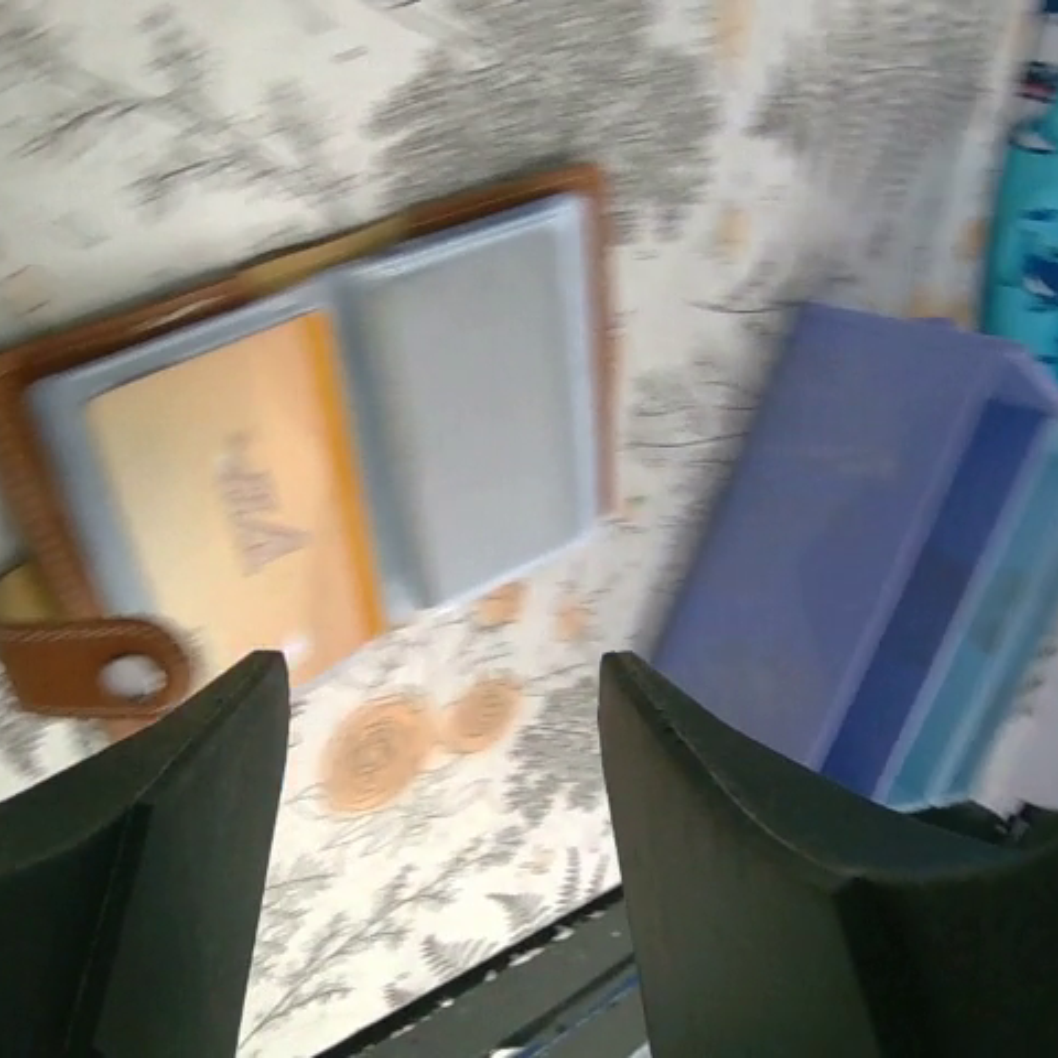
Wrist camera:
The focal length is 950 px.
Is a small leftward camera yaw a good way to centre the gold card at 225,430?
A: yes
B: no
A
Bucketing x into two bins where bin 0 is the right half, which does the gold card at 225,430 fall in, column 0 or column 1?
A: column 1
B: column 0
A
